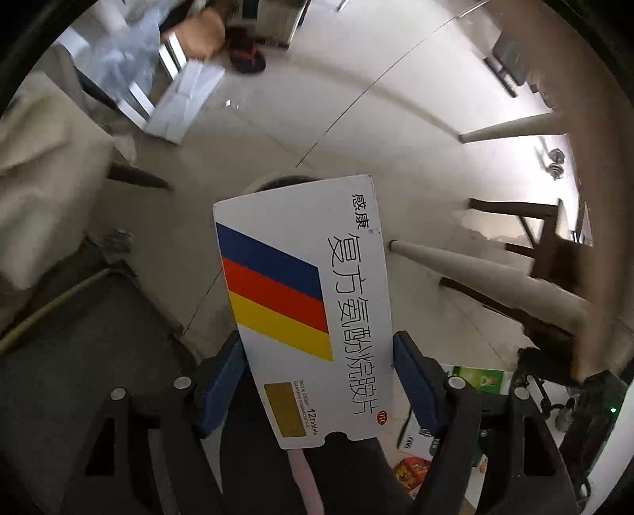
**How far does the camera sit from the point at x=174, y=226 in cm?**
Approximately 58.0 centimetres

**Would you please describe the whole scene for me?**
A gripper is holding a white medicine box with blue, red and yellow stripes and Chinese writing above a pale tiled floor. Beige fabric and a dark seat are on the left, and a wooden chair is on the right. Various packages and other items lie around the edges of the room.

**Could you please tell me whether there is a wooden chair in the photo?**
Yes, there is a wooden chair on the right side.

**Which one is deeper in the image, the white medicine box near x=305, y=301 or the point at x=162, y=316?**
The point at x=162, y=316

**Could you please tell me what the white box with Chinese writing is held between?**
The gripper's two jaws

